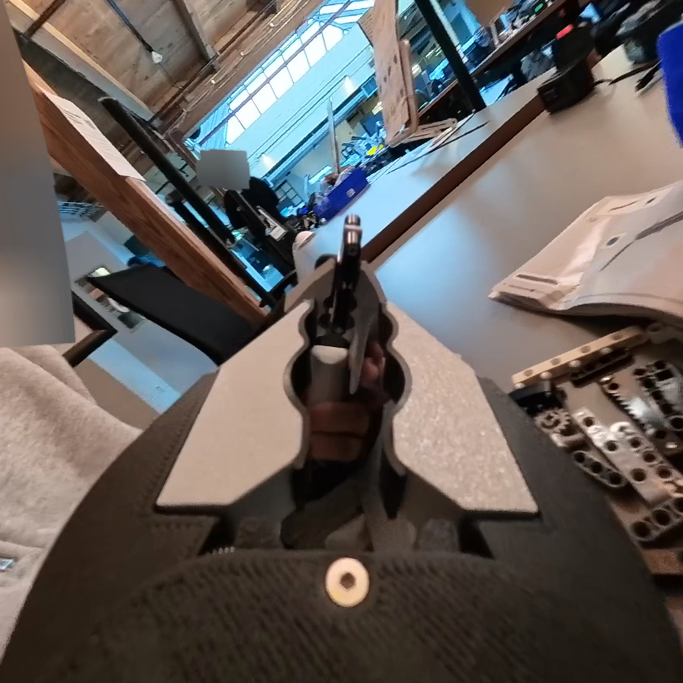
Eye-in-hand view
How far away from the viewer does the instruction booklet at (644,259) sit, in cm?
19.5 cm.

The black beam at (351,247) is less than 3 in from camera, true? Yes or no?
No.

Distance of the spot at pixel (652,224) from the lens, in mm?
224 mm.

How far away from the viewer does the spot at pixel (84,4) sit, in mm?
3255 mm.

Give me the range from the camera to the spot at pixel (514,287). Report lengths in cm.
28.0 cm.

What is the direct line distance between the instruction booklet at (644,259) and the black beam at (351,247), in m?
0.173 m.

